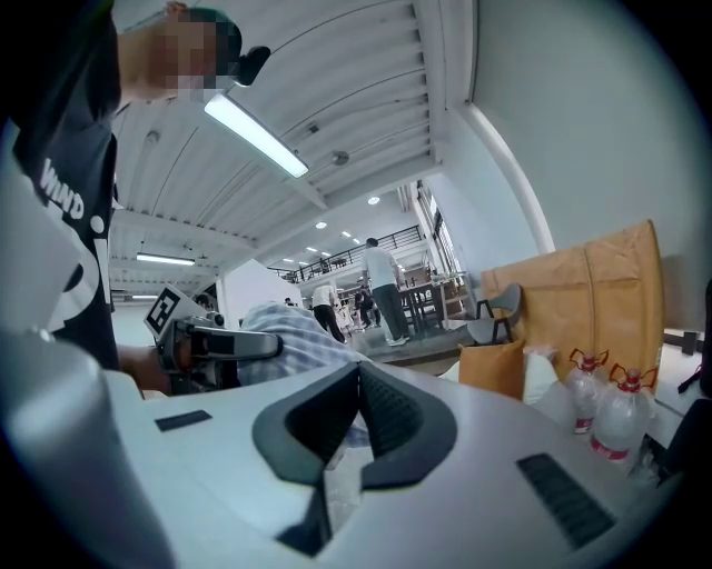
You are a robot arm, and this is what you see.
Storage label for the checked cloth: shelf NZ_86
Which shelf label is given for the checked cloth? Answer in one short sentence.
The checked cloth goes on shelf NZ_86.
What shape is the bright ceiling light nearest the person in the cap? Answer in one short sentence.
It is a long, narrow, straight strip.
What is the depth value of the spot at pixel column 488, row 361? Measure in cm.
Roughly 67 cm.
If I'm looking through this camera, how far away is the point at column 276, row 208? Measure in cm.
Roughly 253 cm.
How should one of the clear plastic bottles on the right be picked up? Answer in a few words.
Lift it by its red handle.
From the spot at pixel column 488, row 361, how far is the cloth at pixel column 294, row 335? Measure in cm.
Roughly 95 cm.
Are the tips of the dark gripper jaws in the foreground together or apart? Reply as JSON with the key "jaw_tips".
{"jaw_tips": "together"}
